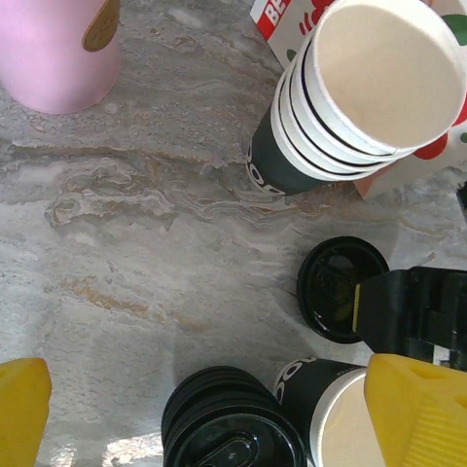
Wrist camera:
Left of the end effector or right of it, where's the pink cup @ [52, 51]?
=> left
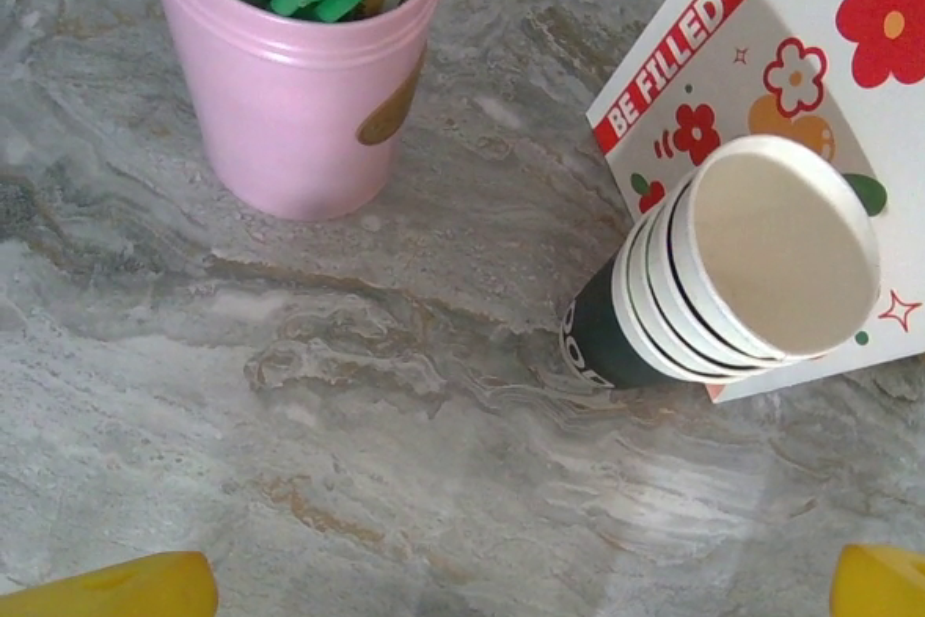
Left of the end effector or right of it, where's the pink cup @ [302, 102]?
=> left
